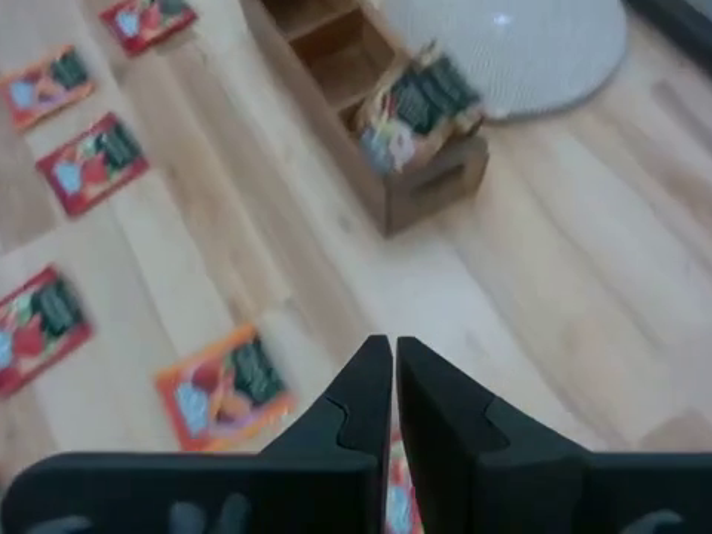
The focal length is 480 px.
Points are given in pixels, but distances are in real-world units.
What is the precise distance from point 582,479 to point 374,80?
0.38m

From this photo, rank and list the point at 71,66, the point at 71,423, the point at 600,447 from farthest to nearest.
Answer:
the point at 71,66, the point at 71,423, the point at 600,447

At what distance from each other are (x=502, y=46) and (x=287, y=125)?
18.3 centimetres

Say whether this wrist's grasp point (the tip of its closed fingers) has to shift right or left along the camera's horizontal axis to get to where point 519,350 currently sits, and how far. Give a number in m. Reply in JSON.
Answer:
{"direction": "right", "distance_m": 0.096}

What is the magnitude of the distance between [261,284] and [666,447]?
26.9cm

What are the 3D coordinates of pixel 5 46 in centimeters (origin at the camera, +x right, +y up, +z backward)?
(-32.7, 20.5, -43.8)

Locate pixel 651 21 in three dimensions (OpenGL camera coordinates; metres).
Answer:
(0.239, 0.199, -0.392)

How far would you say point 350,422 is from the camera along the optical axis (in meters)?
0.07

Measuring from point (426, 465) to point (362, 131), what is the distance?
278 mm

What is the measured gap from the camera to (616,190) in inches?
13.50

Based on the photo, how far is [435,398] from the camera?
0.245 ft

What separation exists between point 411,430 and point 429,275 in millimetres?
246

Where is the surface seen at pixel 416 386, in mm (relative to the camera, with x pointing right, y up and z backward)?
(10, -21, -84)

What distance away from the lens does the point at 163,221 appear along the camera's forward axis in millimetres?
359

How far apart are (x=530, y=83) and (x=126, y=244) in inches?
12.93

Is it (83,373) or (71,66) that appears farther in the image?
(71,66)

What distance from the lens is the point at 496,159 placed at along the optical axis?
0.36 meters

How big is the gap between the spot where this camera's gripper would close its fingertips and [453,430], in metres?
0.04

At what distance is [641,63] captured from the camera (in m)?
0.38

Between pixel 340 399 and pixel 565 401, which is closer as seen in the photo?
pixel 340 399

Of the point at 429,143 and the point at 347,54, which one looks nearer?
the point at 429,143

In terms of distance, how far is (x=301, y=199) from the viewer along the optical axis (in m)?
0.36

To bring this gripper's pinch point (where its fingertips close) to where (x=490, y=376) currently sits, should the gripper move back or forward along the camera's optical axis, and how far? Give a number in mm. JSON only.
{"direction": "forward", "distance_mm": 194}

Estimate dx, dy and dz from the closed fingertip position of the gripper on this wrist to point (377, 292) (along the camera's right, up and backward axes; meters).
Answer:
(0.006, 0.002, -0.218)

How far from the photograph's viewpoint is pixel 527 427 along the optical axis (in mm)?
65

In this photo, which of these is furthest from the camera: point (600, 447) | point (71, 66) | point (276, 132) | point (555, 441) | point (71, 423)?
point (71, 66)

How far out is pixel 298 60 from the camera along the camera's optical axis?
1.117 feet
